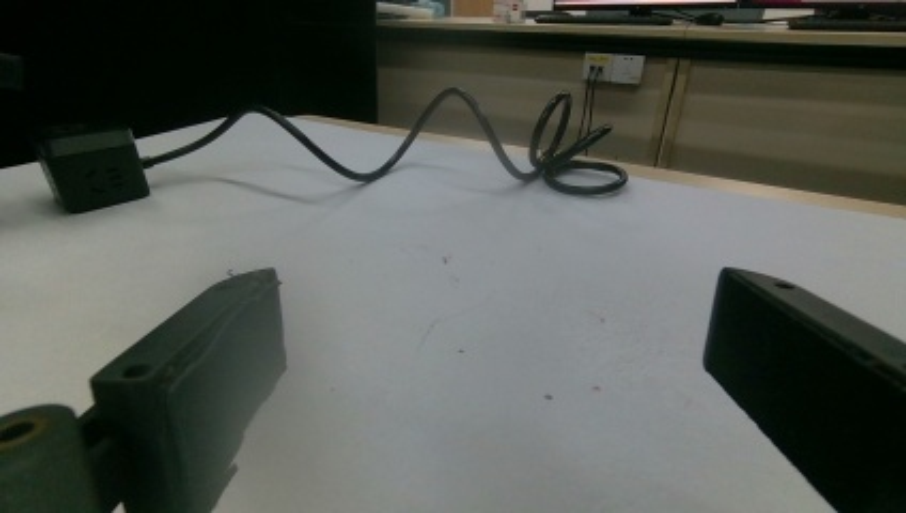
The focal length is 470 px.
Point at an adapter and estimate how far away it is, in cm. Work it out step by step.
Pixel: (86, 154)
Endpoints: (82, 126), (102, 207)
Apparent size = √((102 − 82)² + (207 − 126)²) = 83 px
Actual size ≈ 6.2 cm
Depth = focal length × actual size ÷ apparent size = 470 × 6.2 ÷ 83 = 35.1 cm
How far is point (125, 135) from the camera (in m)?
0.362
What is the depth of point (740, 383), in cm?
8.6
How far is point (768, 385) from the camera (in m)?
0.079
